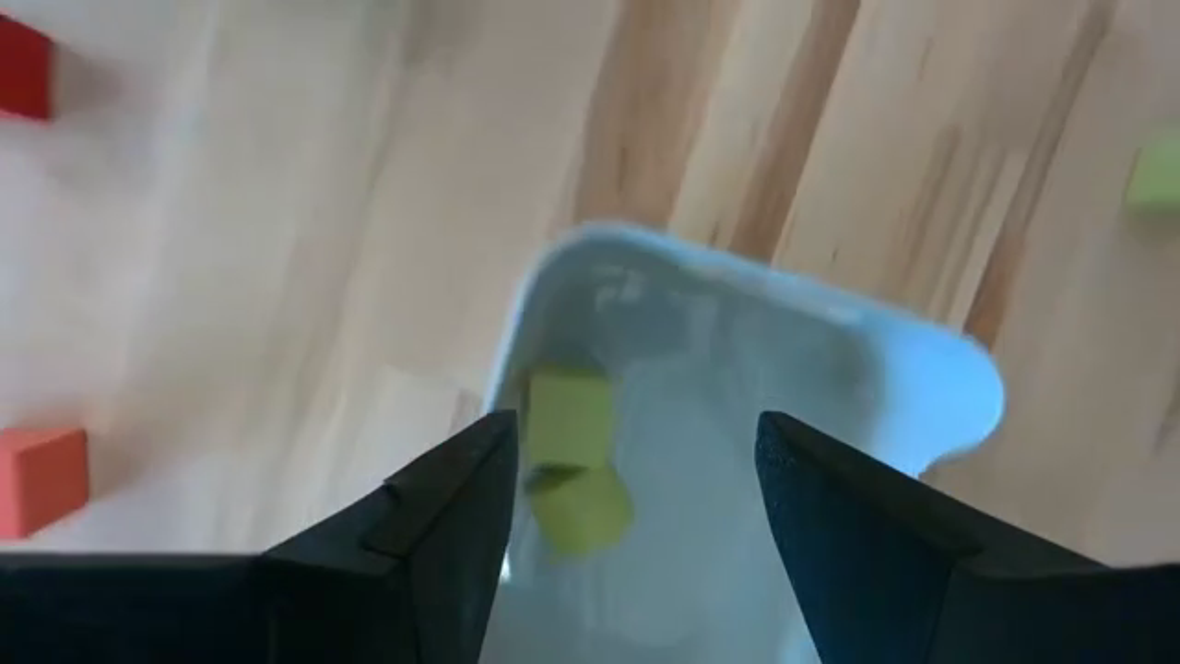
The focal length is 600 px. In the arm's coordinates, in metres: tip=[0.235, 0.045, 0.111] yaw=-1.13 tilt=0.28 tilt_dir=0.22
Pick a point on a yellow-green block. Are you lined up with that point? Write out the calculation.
Yellow-green block: pixel (566, 408)
Going straight down, the gripper lands at: (602, 363)
Offset right in the picture ≈ -0.014 m
Offset up in the picture ≈ -0.013 m
Picture right, in the arm's axes = (cos(yaw), sin(yaw)) = (cos(-1.13), sin(-1.13)) = (0.427, -0.904)
Picture up, in the arm's axes = (-sin(yaw), cos(yaw)) = (0.904, 0.427)
Move = offset right × picture right + offset up × picture up = -0.014 × (0.427, -0.904) + (-0.013) × (0.904, 0.427) = (-0.018, 0.007) m
Target = tip + move = (0.235, 0.045) + (-0.018, 0.007) = (0.217, 0.052) m
Length of the move = √((-0.018)² + 0.007²) = 0.019 m
Lined up (within 0.02 m)? 0.019 < 0.02, so yes
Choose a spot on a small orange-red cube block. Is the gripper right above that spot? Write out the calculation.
Small orange-red cube block: pixel (43, 452)
Going straight down, the gripper lands at: (602, 363)
Offset right in the picture ≈ -0.197 m
Offset up in the picture ≈ -0.028 m
Picture right, in the arm's axes = (cos(yaw), sin(yaw)) = (cos(-1.13), sin(-1.13)) = (0.427, -0.904)
Picture up, in the arm's axes = (-sin(yaw), cos(yaw)) = (0.904, 0.427)
Move = offset right × picture right + offset up × picture up = -0.197 × (0.427, -0.904) + (-0.028) × (0.904, 0.427) = (-0.109, 0.166) m
Target = tip + move = (0.235, 0.045) + (-0.109, 0.166) = (0.126, 0.211) m
Length of the move = √((-0.109)² + 0.166²) = 0.199 m
Lined up (within 0.02 m)? 0.199 ≥ 0.02, so no
